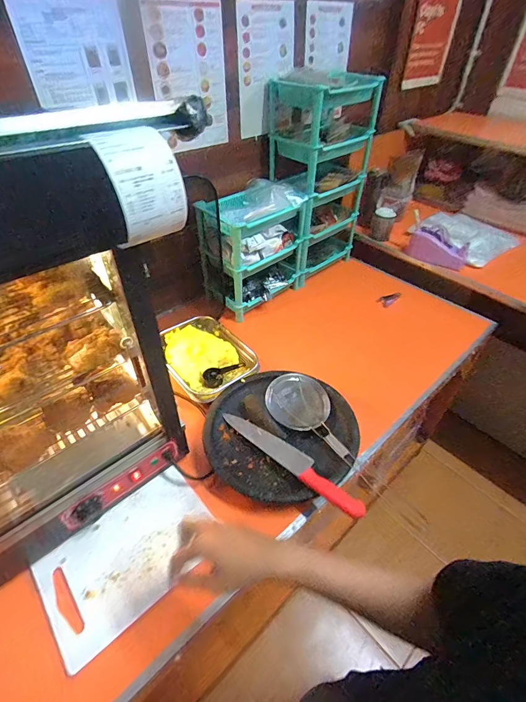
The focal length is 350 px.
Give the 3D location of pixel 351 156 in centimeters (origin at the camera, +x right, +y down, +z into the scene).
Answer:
(30.0, -66.1, 118.3)

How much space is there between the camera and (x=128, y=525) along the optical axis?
0.684 meters

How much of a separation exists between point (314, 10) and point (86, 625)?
156.1 centimetres

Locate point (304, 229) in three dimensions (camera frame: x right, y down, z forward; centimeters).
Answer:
(13.9, -40.5, 115.9)

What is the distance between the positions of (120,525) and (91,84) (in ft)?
3.040

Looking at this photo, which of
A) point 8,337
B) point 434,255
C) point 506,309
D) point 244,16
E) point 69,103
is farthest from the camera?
point 434,255

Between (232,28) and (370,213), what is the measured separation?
0.793 m

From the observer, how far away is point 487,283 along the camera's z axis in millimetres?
1109

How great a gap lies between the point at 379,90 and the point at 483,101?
1074 mm

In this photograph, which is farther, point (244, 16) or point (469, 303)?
point (469, 303)

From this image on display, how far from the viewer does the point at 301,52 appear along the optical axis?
104.0 centimetres

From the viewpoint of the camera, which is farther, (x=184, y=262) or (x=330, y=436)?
(x=184, y=262)

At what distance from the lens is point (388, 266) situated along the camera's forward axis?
4.619 feet

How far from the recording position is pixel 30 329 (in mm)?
605

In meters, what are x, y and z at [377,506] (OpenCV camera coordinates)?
(0.219, 0.297, 0.664)

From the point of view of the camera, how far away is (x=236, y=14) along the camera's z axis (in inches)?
34.05

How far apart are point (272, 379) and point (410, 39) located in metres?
1.379

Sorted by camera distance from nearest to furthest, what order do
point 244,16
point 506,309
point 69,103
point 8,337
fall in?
point 8,337 < point 69,103 < point 244,16 < point 506,309

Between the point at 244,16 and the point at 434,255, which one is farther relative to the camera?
the point at 434,255

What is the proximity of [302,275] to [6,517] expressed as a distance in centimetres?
106.1

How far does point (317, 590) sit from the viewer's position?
1.304 feet

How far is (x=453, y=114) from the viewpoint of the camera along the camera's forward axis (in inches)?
69.88

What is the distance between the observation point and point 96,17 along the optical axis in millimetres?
703
